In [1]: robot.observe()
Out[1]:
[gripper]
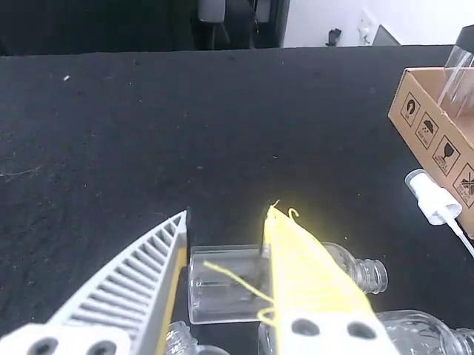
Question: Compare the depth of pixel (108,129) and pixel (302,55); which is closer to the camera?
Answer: In the depth comparison of pixel (108,129) and pixel (302,55), the closer one is pixel (108,129).

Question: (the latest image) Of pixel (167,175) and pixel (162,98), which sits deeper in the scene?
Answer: Checking pixel (167,175) against pixel (162,98), the farther from the camera turns out to be pixel (162,98).

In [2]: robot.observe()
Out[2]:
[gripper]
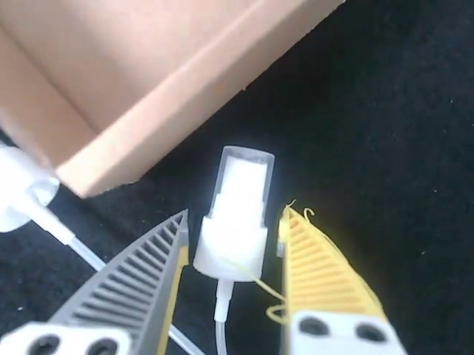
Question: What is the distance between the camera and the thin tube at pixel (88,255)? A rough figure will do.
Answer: The thin tube at pixel (88,255) sits 13 centimetres from the camera.

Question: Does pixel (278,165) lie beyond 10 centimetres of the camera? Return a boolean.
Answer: True

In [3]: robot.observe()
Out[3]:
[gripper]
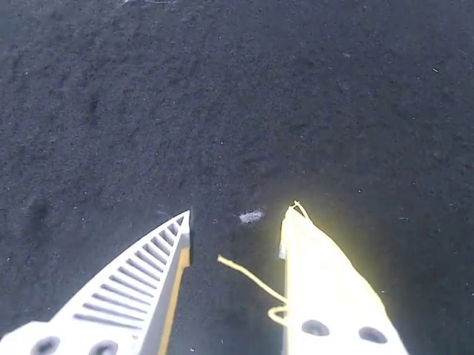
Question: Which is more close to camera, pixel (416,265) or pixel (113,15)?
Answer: Comparing pixel (416,265) with pixel (113,15), the nearer to the camera is pixel (416,265).

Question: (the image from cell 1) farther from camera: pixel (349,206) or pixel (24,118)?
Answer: Of the two, pixel (349,206) and pixel (24,118), the farther is pixel (24,118).

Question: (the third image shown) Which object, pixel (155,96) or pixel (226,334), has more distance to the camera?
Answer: Of pixel (155,96) and pixel (226,334), the one with the larger depth is pixel (155,96).

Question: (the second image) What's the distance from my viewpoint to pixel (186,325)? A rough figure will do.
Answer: The distance between the lens and pixel (186,325) is 13 centimetres.

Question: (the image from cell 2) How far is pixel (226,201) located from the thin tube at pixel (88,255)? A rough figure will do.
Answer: The actual distance between pixel (226,201) and the thin tube at pixel (88,255) is close to 6 centimetres.

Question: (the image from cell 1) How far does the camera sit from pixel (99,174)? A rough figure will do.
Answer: The distance between the lens and pixel (99,174) is 29 centimetres.

